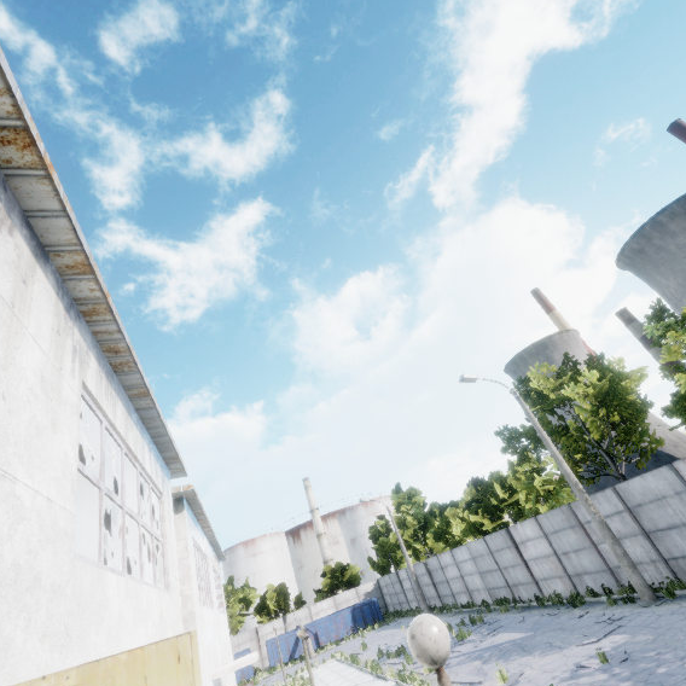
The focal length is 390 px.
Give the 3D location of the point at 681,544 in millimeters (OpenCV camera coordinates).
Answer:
(12330, 7284, 14911)

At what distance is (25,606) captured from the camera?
115 inches

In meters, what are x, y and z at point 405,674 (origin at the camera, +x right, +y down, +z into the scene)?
(2.55, 13.84, 16.98)

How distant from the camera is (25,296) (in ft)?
12.0

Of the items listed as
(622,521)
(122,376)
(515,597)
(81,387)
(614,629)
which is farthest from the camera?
(515,597)

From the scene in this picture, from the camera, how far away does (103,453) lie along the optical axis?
550cm

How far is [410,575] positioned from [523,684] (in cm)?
3019

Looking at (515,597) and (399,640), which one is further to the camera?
(399,640)

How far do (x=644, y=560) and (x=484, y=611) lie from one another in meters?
13.0

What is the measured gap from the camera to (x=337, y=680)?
2276 centimetres

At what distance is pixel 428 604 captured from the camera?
121ft

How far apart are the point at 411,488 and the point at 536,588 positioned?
822 inches

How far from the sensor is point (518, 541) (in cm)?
2331

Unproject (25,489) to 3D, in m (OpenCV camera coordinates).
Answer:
(-2.62, 1.20, 3.16)

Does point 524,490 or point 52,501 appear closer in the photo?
point 52,501

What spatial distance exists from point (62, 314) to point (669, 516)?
1991 centimetres

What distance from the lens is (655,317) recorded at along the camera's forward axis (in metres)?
16.2

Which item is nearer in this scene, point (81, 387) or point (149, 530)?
point (81, 387)

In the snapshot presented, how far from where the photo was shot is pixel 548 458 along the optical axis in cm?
2345

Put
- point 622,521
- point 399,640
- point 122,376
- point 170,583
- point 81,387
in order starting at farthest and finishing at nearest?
point 399,640, point 622,521, point 170,583, point 122,376, point 81,387

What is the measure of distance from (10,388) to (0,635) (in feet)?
5.69

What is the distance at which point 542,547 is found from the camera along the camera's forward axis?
2158 centimetres

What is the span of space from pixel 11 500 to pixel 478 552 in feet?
97.8
